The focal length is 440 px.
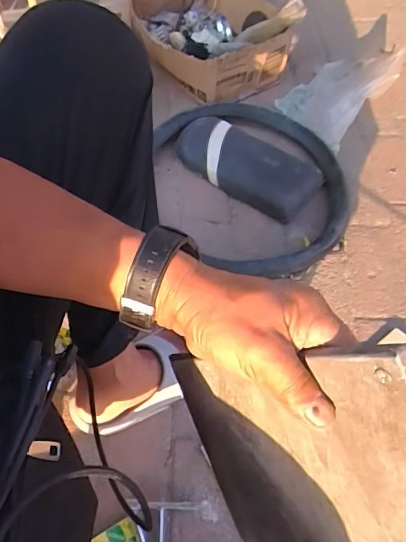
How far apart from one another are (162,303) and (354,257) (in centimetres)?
60.9

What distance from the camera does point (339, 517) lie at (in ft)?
0.995

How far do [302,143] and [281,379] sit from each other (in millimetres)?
767

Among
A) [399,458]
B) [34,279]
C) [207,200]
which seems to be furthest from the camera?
[207,200]

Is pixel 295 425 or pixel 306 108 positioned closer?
pixel 295 425

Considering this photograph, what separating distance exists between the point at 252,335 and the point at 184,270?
0.061 meters

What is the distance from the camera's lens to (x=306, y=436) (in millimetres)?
302

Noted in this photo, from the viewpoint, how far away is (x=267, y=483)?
1.191ft

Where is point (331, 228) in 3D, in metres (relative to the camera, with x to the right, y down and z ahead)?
(0.231, -0.076, 0.804)

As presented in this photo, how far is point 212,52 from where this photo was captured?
98.4 centimetres

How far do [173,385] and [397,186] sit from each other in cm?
62.9

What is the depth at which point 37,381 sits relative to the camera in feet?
0.910

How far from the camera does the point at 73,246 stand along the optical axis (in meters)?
0.276

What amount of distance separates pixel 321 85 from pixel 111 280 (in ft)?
2.934

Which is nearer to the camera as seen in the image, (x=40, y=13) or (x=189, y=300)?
(x=189, y=300)

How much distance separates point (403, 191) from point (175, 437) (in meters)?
0.659

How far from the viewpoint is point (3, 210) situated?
273 millimetres

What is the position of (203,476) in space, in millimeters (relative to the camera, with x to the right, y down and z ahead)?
(1, 289, 609)

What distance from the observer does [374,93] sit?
97.7 centimetres

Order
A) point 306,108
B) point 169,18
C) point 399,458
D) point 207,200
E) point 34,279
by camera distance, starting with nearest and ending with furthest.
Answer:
point 399,458 < point 34,279 < point 207,200 < point 306,108 < point 169,18

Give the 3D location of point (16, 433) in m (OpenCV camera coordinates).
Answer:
(-0.115, 0.100, 0.264)

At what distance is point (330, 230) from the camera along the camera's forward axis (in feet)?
2.632
